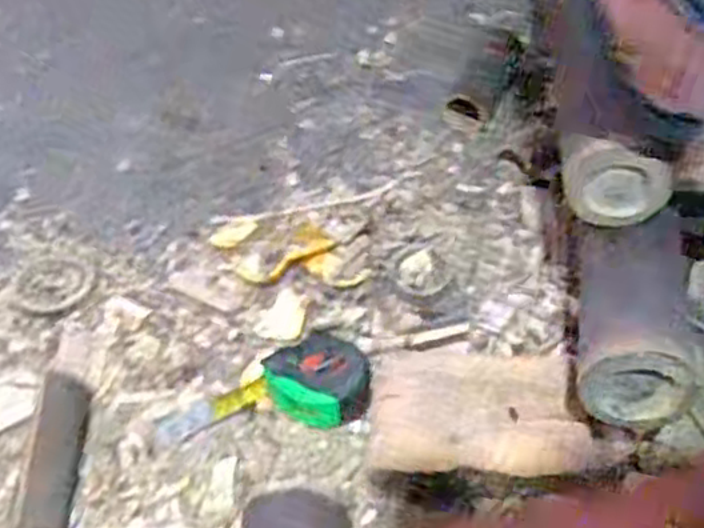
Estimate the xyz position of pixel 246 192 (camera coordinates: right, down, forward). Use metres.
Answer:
(-0.107, -0.071, 0.904)

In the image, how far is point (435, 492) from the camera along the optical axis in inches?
25.16

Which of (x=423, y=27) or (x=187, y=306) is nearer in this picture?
(x=187, y=306)

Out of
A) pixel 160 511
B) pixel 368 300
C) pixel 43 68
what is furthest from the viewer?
pixel 43 68

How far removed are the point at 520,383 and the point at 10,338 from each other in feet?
1.460

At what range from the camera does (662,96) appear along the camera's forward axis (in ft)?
1.936

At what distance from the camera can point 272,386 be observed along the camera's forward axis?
2.353ft

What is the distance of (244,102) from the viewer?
3.330 ft

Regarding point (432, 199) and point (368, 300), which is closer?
point (368, 300)

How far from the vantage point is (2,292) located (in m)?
0.820

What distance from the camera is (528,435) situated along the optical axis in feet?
2.171

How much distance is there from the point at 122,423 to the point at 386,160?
380mm

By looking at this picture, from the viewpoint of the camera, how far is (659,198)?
2.152 feet

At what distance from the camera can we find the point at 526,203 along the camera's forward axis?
819mm

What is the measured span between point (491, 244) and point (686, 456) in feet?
0.913

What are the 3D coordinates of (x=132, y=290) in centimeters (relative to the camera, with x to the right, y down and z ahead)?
(-20.1, 2.5, 81.9)

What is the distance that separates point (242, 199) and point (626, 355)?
449mm

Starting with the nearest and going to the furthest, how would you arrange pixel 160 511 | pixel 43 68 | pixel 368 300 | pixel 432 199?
pixel 160 511 < pixel 368 300 < pixel 432 199 < pixel 43 68

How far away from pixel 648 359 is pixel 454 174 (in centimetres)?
37.2

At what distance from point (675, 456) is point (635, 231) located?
0.172 meters

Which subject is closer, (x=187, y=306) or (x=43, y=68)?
(x=187, y=306)

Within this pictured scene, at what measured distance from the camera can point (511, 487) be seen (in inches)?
25.25

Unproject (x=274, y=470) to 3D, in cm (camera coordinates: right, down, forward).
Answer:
(-6.1, 16.2, 69.3)
